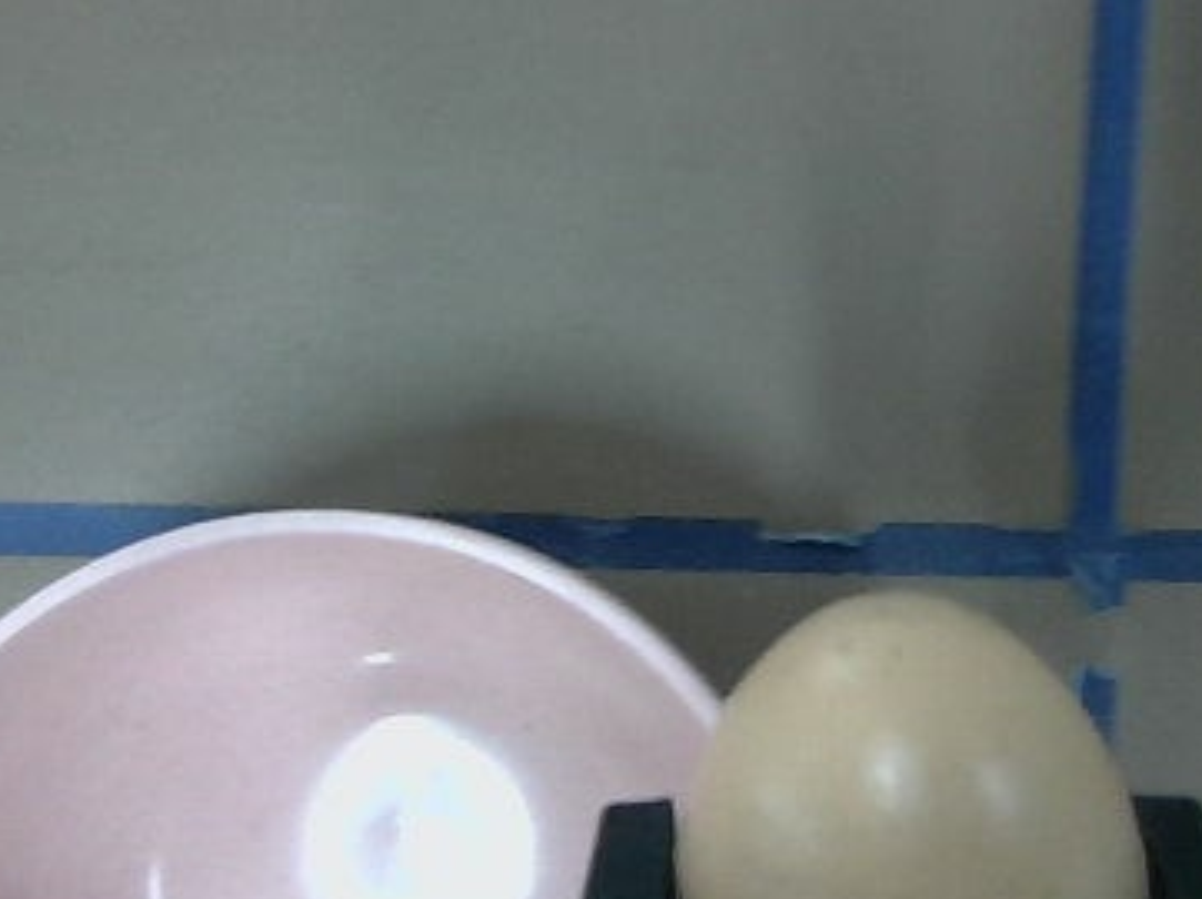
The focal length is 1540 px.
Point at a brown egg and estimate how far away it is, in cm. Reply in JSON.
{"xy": [910, 837], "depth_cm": 13.1}
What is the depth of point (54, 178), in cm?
29.9
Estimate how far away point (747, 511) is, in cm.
30.2
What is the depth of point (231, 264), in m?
0.30
